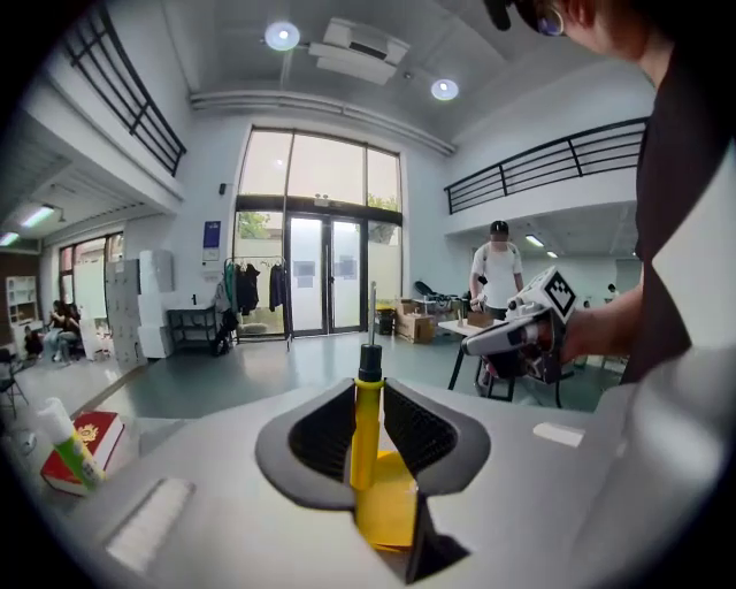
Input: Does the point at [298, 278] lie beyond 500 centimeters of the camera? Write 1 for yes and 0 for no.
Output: 0
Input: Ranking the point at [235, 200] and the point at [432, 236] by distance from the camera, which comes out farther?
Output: The point at [432, 236] is more distant.
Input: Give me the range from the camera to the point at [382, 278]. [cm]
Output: 395 centimeters or so.
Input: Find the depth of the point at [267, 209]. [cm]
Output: Its depth is about 280 centimeters.
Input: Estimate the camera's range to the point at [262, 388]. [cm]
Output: Its depth is about 159 centimeters.
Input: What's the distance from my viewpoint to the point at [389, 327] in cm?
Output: Its depth is about 374 centimeters.
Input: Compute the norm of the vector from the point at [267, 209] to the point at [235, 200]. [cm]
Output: Straight line: 64 centimeters.
